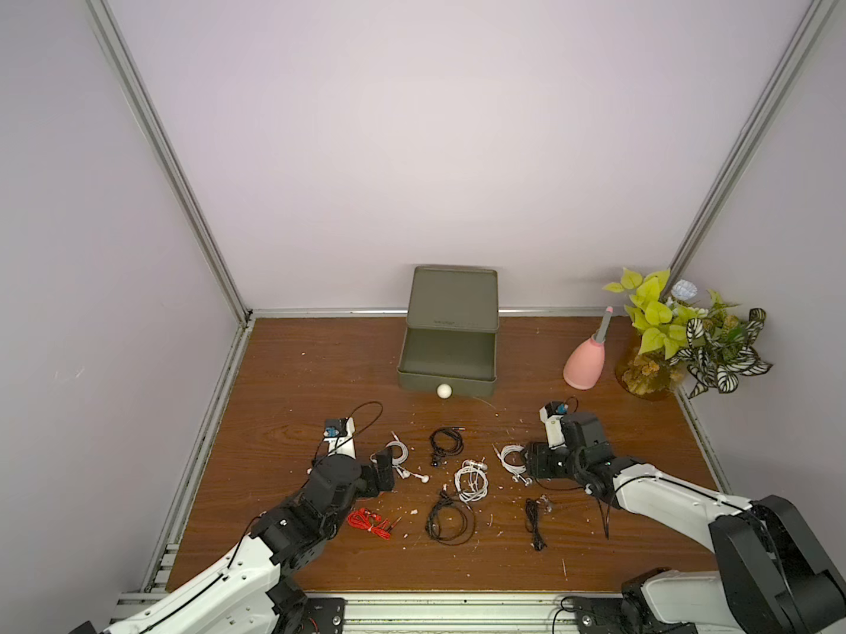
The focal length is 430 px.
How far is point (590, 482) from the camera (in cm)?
67.2
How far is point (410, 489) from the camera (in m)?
0.91
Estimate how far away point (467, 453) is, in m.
0.96
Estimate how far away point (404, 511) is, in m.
0.88
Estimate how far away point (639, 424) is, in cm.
100.7
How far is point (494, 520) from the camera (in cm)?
86.7
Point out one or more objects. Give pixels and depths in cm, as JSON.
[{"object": "olive green top drawer", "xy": [449, 350], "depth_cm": 94.7}, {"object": "three-tier drawer cabinet", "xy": [451, 308], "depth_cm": 95.5}, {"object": "pink vase", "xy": [583, 367], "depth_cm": 102.9}, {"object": "potted green plant", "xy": [675, 341], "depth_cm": 85.0}]
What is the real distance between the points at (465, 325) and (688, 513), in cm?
52.9
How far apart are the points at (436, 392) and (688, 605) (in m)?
0.50
